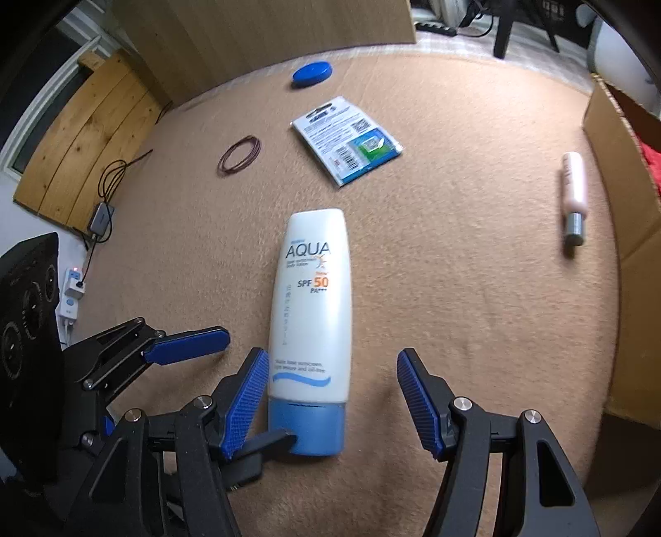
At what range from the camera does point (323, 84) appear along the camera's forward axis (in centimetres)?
22.9

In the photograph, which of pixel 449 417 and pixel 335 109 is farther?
pixel 335 109

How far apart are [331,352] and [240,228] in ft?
0.449

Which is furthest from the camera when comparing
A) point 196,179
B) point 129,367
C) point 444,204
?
point 196,179

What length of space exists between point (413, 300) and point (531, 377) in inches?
3.41

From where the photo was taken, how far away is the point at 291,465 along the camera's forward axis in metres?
0.136

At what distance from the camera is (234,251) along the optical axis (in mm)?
197

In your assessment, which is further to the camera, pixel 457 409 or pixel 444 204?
pixel 444 204

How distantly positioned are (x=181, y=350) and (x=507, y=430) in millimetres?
178

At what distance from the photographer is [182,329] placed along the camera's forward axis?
19.8cm

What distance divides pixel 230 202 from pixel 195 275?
0.246 feet

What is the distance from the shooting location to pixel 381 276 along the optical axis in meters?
0.151

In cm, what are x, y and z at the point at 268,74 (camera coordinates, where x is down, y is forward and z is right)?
(-34.2, 29.4, -10.2)

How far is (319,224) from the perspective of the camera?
15.0cm

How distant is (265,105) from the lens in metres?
0.255

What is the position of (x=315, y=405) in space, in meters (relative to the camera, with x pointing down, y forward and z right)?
(0.059, 0.118, -0.008)

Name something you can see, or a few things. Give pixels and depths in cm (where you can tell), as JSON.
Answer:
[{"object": "blue lid", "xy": [311, 74], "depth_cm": 22.7}, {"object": "tan felt table", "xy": [455, 309], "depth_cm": 13.1}, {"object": "printed packet", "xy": [348, 141], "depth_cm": 18.0}, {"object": "pink tube", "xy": [573, 194]}, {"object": "white AQUA sunscreen tube", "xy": [311, 305], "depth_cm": 13.2}, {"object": "dark rubber band", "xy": [239, 155]}]

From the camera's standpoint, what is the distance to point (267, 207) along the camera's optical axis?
0.648 feet
